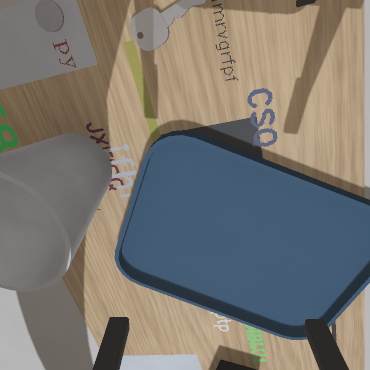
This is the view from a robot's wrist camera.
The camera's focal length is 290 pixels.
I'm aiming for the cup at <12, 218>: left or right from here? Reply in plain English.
The cup at <12, 218>? left.

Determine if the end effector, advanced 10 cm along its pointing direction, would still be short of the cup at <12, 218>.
No

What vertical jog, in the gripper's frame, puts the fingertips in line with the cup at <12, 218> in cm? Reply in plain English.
Looks like 1.3 cm up.

